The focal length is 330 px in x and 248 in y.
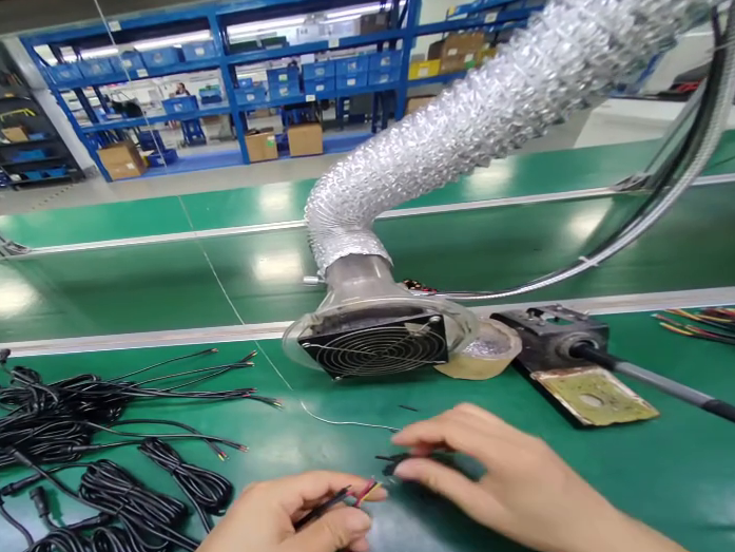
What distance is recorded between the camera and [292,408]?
326 mm

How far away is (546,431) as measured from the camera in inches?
13.11

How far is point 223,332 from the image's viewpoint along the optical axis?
426 millimetres

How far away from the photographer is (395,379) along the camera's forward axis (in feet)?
1.263

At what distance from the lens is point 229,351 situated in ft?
1.323

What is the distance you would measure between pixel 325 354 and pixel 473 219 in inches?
42.68

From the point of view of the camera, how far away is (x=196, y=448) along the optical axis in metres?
0.269

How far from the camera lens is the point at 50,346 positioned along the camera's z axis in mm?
347

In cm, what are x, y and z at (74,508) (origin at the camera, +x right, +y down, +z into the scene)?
(-26.6, 28.7, 21.2)

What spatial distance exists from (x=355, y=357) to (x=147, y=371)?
0.268 meters

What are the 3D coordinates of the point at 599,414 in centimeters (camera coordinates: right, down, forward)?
(20.3, 17.1, 35.1)

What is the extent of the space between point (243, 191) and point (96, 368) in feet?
15.145

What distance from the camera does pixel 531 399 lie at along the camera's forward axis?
0.370 m

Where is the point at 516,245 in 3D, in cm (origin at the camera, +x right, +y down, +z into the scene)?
(47.2, -12.2, 134.2)

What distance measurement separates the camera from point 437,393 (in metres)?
0.373
